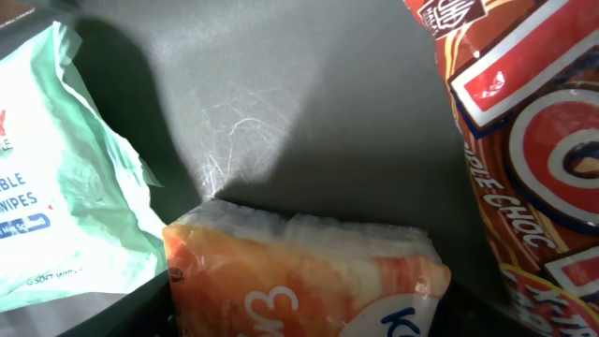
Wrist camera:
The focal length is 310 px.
* **camera-to-pixel (x=328, y=310) distance:** 6 centimeters.
* **pixel (x=356, y=151) camera range:** 8 centimeters.
* **greater camera distance (pixel (x=257, y=265), pixel (x=150, y=100)):** Pixel (x=150, y=100).
* **closest between pixel (x=141, y=94) and pixel (x=438, y=295):** Pixel (x=438, y=295).
* **viewer distance to pixel (x=87, y=244):** 9 centimeters.
* **pixel (x=87, y=244) → pixel (x=141, y=94) length:** 5 centimeters.
